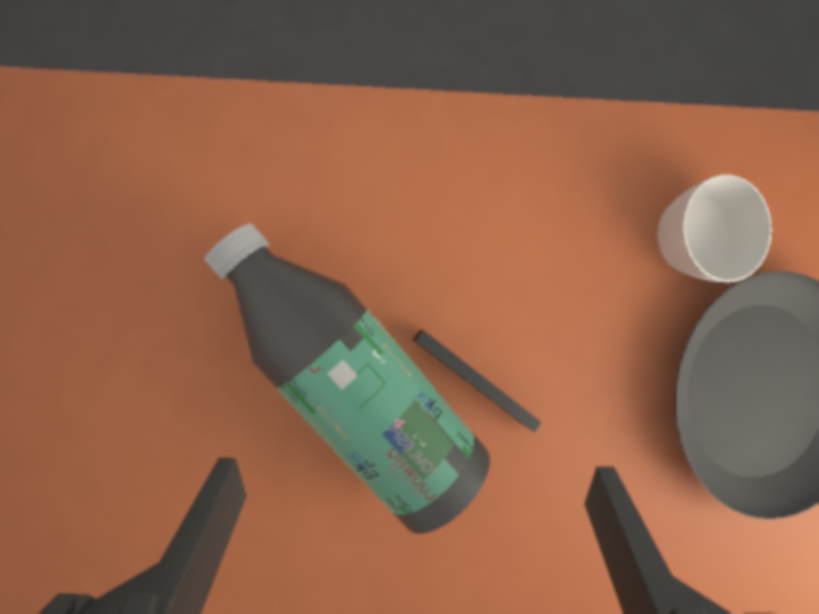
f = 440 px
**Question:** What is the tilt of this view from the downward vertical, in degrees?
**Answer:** about 12 deg

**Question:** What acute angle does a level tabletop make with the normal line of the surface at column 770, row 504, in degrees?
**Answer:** about 54 deg

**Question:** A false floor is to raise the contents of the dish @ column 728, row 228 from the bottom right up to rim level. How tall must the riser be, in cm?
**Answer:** about 2.6 cm

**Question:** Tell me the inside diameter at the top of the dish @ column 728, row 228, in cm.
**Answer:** about 7.0 cm

